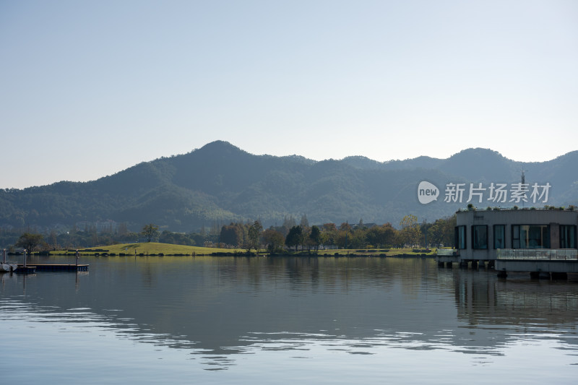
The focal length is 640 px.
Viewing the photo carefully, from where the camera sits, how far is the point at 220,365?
86.5 feet

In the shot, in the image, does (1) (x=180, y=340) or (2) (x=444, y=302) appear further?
(2) (x=444, y=302)

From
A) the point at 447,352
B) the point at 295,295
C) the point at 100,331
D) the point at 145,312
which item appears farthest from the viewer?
the point at 295,295

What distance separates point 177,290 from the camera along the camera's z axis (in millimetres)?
68562

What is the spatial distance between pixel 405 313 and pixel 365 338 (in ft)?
40.3

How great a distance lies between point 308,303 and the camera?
2080 inches

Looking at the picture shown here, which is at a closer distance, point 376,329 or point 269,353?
point 269,353

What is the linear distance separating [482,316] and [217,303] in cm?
2187

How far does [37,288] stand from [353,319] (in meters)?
44.8

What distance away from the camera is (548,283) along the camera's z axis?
2712 inches

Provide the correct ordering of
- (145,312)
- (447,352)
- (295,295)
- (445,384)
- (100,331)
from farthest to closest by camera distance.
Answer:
(295,295) → (145,312) → (100,331) → (447,352) → (445,384)

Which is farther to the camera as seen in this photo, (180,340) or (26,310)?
(26,310)

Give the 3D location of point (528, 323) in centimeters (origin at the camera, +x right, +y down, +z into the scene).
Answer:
(1416, 777, 3775)

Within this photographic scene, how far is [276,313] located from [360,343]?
45.6 feet

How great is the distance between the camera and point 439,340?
106 ft

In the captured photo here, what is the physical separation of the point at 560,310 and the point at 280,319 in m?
19.4

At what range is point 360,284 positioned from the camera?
76.1 metres

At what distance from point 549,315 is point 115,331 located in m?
27.2

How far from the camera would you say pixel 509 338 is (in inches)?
1282

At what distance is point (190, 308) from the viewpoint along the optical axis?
48.3 m

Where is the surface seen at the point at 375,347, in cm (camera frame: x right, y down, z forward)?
(416, 744, 3073)

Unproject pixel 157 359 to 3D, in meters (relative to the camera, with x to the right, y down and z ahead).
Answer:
(-5.72, 7.28, 27.86)

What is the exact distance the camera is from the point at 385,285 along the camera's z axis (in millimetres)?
75125
